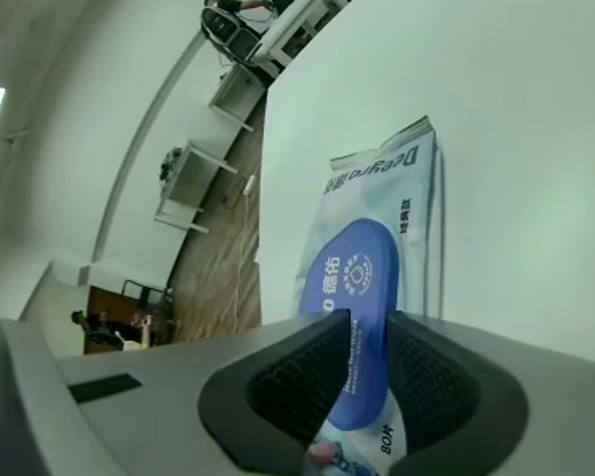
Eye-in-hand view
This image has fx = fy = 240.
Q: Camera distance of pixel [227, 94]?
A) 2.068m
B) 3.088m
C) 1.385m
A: B) 3.088m
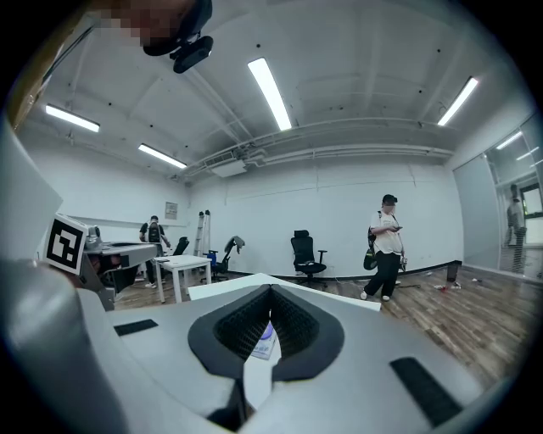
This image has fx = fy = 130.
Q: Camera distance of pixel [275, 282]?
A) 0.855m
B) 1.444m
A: A) 0.855m
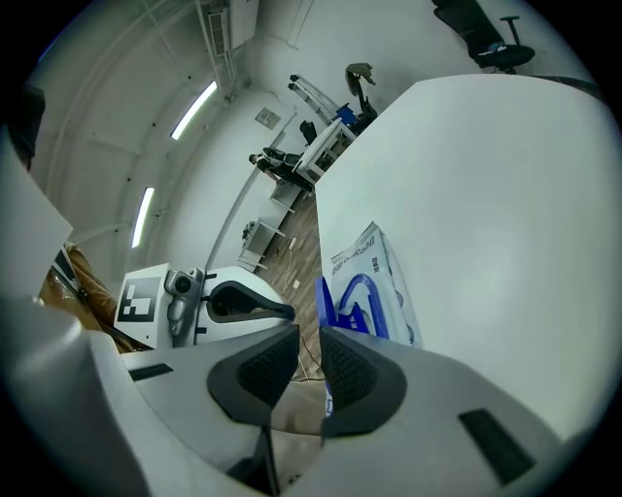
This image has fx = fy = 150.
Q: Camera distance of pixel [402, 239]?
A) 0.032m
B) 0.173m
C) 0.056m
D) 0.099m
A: B) 0.173m
